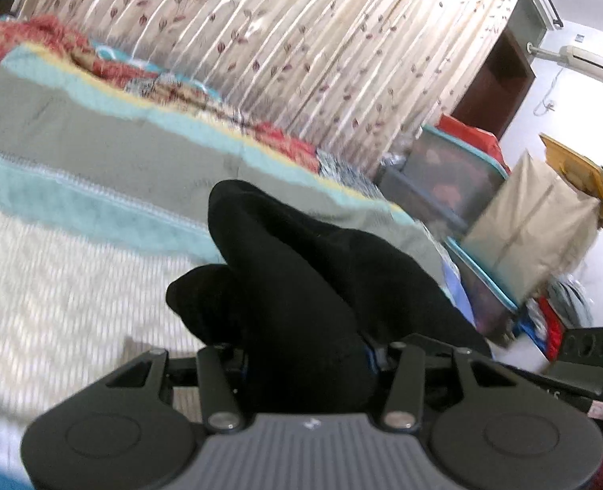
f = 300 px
(1) I need to know: is pixel (537,300) over 100 cm from the camera? Reply YES or NO.
Solution: NO
(2) Estimate depth: pixel (85,186). Answer in cm. Leave out the unit.
Solution: 36.0
(3) Estimate how far from the lens pixel (457,378) is. Answer in cm. Leave out the unit.
Solution: 7.1
(4) I want to know how far pixel (466,257) is from the camera. Answer in cm. Leave out the unit.
Solution: 89.3
(5) What is the distance between the camera and pixel (201,64) in cm? Leave out the unit.
Solution: 94.4
(6) How far into the scene is pixel (546,326), counting from the camera in cm? Leave out the unit.
Solution: 62.4
